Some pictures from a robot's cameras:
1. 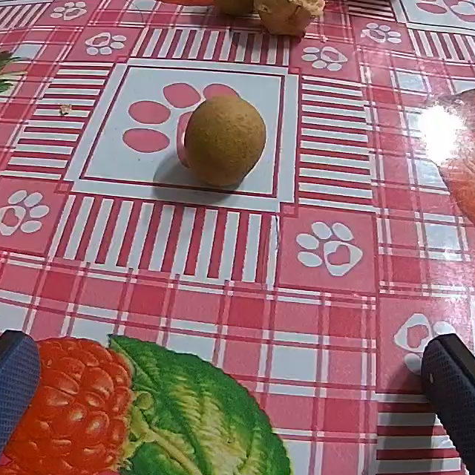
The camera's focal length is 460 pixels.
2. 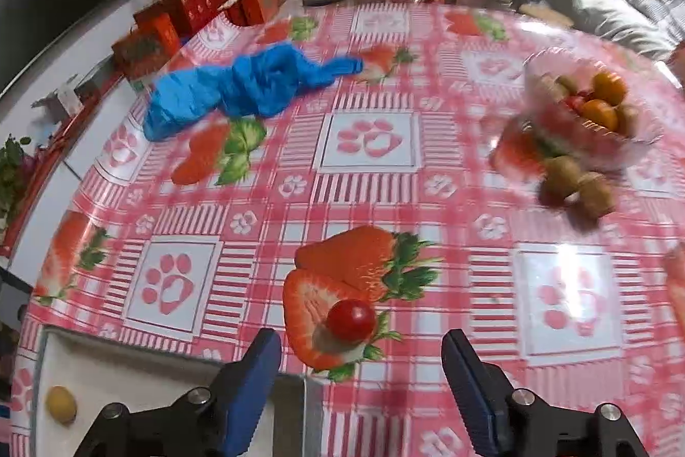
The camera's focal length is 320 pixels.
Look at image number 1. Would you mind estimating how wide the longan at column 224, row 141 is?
2.7 centimeters
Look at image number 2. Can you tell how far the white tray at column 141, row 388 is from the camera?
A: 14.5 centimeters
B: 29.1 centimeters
A
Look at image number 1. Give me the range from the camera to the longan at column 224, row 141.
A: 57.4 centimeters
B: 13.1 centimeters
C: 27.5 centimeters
B
